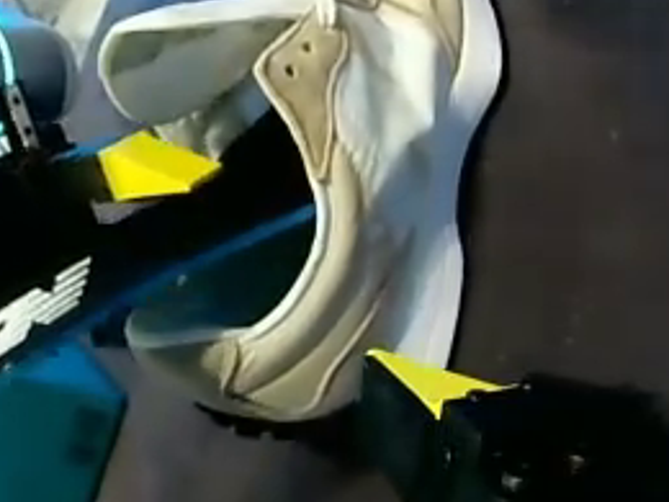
### i need the depth for the point at <382, 341>
[metres] Leave out the unit.
0.206

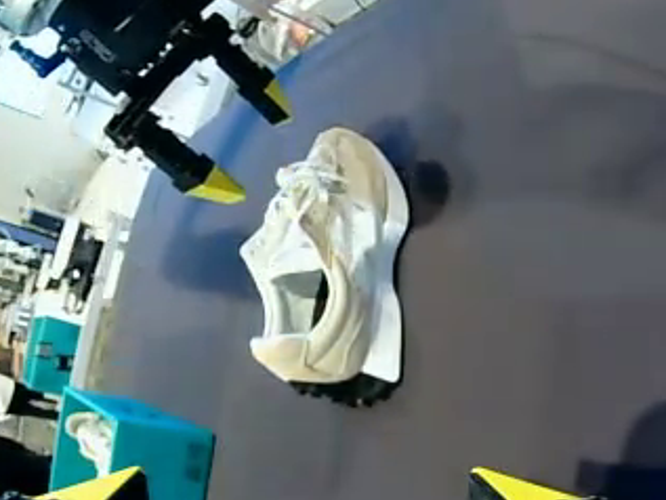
### i need the depth for the point at <43, 404>
[metres] Leave out the unit.
3.627

